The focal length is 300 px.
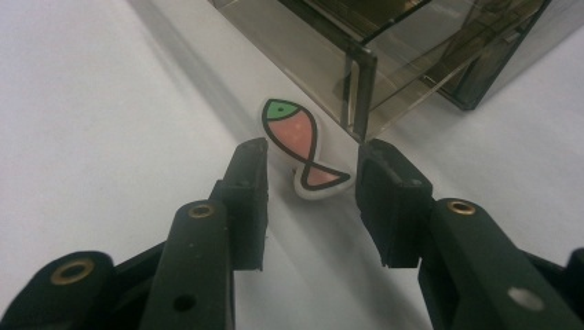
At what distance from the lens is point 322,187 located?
9.8 centimetres

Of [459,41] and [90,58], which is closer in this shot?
[459,41]

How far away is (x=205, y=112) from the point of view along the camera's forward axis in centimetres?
13.3

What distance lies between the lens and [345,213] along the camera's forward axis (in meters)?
0.107

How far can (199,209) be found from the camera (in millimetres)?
71

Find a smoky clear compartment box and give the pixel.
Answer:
(386, 62)

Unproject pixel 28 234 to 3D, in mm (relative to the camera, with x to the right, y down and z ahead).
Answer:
(-98, 26, 111)

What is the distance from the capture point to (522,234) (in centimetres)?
10.0

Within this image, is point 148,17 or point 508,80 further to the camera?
point 148,17

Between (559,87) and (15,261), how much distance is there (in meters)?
0.226

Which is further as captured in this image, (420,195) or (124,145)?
(124,145)

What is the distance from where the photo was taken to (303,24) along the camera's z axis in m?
0.065

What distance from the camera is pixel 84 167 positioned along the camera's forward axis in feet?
0.405

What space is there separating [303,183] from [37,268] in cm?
9.8

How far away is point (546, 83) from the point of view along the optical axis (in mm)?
130

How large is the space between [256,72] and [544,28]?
0.110 meters

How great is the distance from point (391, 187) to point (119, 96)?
0.132 metres

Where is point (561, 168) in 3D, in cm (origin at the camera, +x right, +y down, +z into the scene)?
(10.1, 0.1, 11.1)
